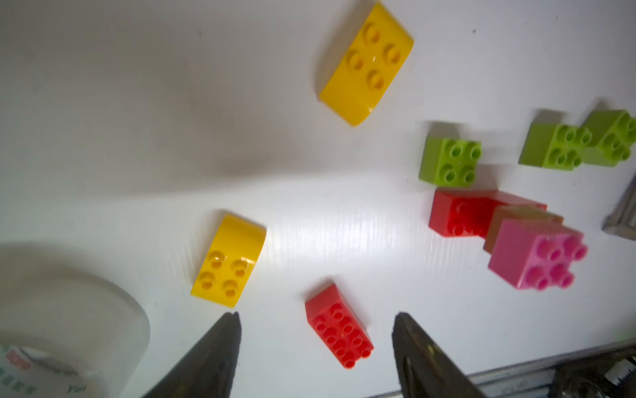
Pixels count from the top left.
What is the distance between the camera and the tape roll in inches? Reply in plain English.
The tape roll sits about 5 inches away.
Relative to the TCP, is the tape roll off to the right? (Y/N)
N
